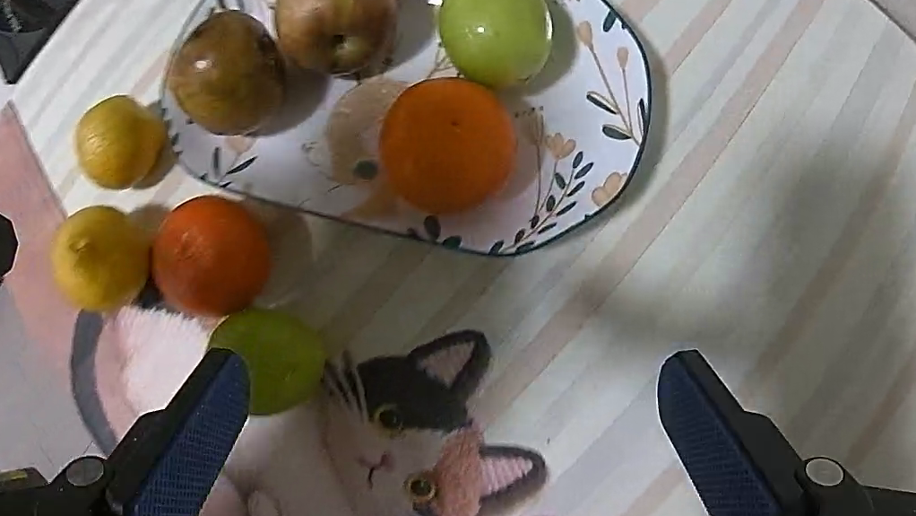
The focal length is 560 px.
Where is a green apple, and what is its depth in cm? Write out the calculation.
Pixel: (497, 29)
Opposite edges: (443, 45), (548, 10)
Apparent size = sqrt((548 - 443)**2 + (45 - 10)**2) = 111 px
Physical size ~ 5.3 cm
Depth = focal length * physical size / apparent size = 560 * 5.3 / 111 = 26.7 cm
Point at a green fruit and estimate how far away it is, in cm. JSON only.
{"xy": [283, 356], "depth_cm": 24.2}
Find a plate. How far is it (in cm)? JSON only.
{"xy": [582, 118], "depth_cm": 27.7}
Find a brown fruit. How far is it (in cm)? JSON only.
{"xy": [229, 73], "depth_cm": 25.3}
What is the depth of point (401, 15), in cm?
30.9
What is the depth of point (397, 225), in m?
0.26
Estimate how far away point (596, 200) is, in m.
0.25
